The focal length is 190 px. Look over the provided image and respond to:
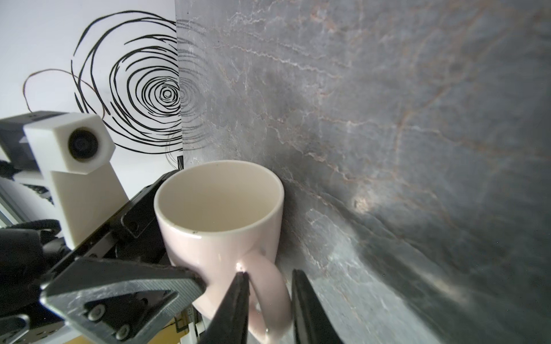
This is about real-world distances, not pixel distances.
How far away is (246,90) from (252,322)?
0.498 feet

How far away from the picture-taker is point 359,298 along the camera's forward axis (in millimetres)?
99

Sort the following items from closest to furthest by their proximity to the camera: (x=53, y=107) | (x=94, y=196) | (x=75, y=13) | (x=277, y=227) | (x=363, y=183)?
(x=363, y=183) < (x=277, y=227) < (x=94, y=196) < (x=75, y=13) < (x=53, y=107)

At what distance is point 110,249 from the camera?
142 millimetres

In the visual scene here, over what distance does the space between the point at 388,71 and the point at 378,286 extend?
0.087 meters

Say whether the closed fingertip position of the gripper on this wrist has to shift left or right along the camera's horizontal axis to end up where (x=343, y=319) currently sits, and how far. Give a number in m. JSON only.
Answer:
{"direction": "right", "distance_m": 0.044}

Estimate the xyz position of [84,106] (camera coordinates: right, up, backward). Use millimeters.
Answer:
(-399, 130, -415)

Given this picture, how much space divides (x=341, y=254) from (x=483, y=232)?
0.060 metres

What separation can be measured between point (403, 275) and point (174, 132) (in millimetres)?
587

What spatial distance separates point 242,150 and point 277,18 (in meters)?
0.105

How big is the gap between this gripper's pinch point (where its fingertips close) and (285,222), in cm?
5.6

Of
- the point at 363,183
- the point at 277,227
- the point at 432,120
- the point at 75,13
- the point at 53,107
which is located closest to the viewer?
the point at 432,120

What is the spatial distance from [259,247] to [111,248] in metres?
0.120

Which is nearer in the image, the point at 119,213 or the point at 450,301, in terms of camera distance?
the point at 450,301

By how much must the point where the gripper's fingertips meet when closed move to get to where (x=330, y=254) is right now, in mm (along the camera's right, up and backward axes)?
(36, 5, -18)

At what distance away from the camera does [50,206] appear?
0.130 metres

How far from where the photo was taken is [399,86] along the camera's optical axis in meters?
0.069

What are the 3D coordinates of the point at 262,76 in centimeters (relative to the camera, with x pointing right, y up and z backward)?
(-0.6, 6.6, -14.3)

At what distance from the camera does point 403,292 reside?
0.080 meters

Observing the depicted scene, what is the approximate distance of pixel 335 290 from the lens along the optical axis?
113 mm

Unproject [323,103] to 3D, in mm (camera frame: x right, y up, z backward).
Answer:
(28, 32, -99)

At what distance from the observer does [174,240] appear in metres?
0.099

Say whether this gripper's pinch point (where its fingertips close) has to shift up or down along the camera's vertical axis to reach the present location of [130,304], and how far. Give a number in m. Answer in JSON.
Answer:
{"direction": "down", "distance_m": 0.029}

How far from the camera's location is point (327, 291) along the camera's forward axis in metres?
0.119

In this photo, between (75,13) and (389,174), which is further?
(75,13)

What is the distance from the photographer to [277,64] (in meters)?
0.125

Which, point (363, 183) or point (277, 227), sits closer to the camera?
point (363, 183)
